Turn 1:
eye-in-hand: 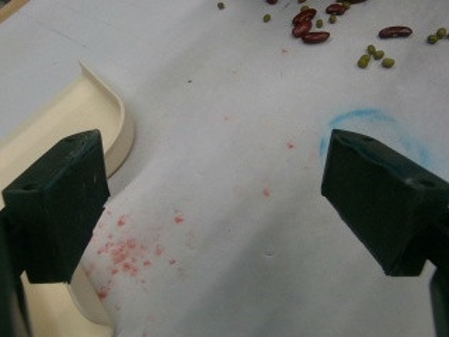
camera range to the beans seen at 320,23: 19.9 centimeters
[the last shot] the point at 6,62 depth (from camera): 27.4 centimeters
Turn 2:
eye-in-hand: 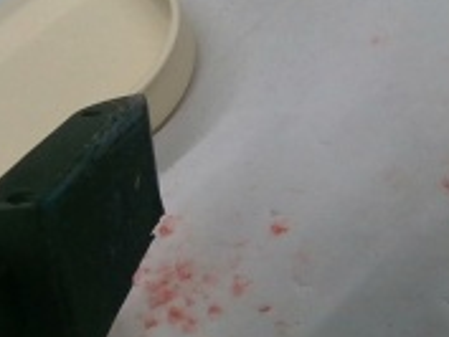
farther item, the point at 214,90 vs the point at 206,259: The point at 214,90
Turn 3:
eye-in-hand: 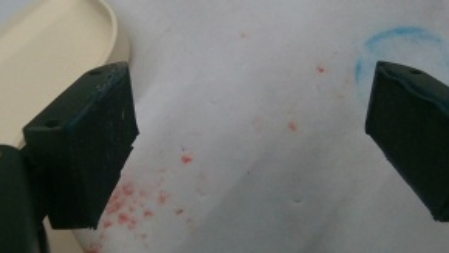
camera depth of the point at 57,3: 19.9 centimeters
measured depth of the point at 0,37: 19.9 centimeters
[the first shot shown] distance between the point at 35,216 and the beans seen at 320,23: 19.8 centimeters
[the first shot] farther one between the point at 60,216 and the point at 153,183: The point at 153,183
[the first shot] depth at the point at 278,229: 14.1 centimeters
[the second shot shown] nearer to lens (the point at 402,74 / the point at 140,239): The point at 140,239
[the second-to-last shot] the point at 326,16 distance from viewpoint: 17.4 centimeters
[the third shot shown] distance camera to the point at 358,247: 11.4 centimeters
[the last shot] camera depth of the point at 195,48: 16.4 centimeters
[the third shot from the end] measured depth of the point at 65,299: 14.3 centimeters
